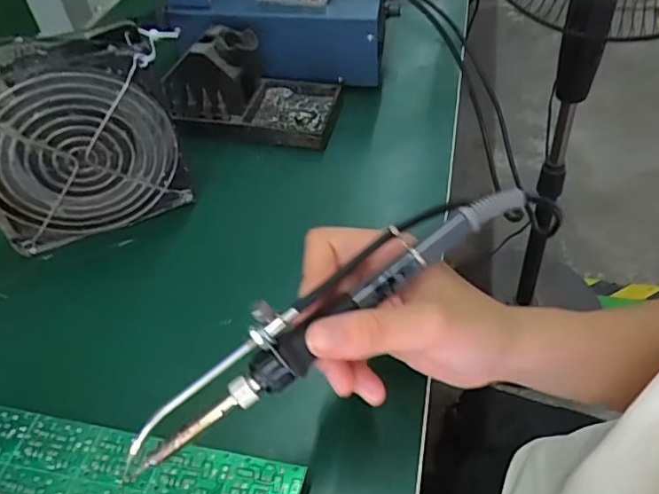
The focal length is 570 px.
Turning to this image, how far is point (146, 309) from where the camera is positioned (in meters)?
0.412

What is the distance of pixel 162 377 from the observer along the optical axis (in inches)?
16.79

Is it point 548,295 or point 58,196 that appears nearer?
point 58,196

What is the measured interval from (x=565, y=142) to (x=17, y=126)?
2.679 feet

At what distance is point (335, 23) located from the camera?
48.6cm

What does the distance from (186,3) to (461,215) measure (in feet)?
1.164

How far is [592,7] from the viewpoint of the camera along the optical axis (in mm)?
682

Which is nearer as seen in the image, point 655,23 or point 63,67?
point 63,67

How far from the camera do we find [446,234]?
9.98 inches

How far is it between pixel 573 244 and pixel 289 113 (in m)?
1.092

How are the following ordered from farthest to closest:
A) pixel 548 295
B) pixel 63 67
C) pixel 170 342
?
pixel 548 295
pixel 170 342
pixel 63 67

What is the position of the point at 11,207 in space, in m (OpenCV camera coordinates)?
(-0.194, -0.024, 0.373)

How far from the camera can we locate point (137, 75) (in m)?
0.359

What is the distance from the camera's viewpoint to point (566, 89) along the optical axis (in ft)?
2.707

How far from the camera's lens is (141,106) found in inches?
14.36

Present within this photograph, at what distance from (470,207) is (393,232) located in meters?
0.040

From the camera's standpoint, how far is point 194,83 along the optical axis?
1.518ft

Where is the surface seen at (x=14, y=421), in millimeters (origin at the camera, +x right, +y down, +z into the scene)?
(-156, 87, 301)

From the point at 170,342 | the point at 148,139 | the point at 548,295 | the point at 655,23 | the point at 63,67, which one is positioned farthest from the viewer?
the point at 548,295

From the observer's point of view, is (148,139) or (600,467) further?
(148,139)

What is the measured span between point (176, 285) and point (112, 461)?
0.151m

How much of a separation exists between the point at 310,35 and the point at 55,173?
242 mm

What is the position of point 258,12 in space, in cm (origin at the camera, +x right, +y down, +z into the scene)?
(-5.9, -19.9, 49.1)
